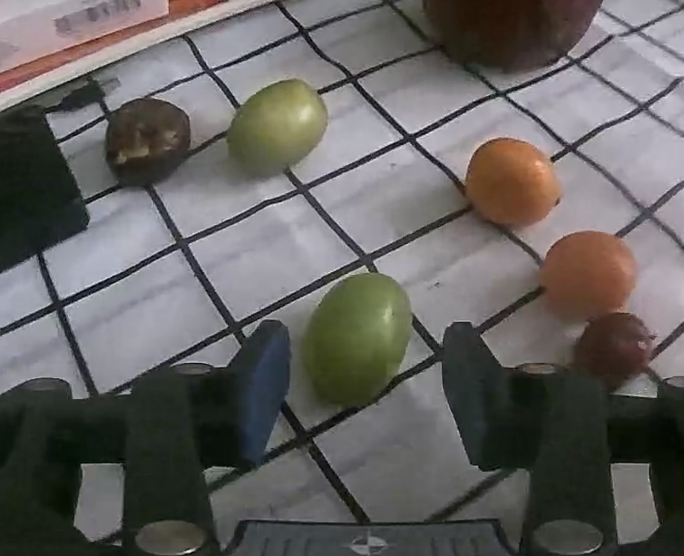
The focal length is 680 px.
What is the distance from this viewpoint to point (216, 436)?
101mm

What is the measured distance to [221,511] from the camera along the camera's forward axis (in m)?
0.169

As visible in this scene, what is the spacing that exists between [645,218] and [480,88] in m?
0.087

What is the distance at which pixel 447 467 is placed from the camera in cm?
17.5

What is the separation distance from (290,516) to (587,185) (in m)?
0.152

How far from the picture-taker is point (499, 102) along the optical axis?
0.258 meters

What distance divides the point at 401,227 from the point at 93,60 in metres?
0.144

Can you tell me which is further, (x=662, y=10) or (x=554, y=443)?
(x=662, y=10)

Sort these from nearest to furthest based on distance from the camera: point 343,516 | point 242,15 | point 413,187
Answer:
1. point 343,516
2. point 413,187
3. point 242,15

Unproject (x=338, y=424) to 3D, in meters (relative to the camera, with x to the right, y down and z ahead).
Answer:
(-0.001, 0.041, 0.183)

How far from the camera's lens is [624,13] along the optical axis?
0.975ft

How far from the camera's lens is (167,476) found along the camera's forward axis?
0.077 metres

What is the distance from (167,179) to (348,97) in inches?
3.11

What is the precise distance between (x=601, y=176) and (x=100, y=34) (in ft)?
0.727

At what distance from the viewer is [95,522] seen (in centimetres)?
16.5

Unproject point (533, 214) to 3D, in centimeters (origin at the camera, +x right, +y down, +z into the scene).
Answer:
(6.2, -2.0, 21.0)

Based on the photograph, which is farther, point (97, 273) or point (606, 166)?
point (606, 166)

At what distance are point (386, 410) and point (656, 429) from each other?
0.102 meters

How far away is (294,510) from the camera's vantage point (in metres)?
0.169

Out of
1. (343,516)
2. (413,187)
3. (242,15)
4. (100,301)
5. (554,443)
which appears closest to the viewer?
(554,443)

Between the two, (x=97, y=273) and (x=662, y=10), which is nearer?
(x=97, y=273)

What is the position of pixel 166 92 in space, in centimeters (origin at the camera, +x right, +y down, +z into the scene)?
(-7.3, -7.4, 26.3)

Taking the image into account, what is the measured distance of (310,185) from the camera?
0.234 m
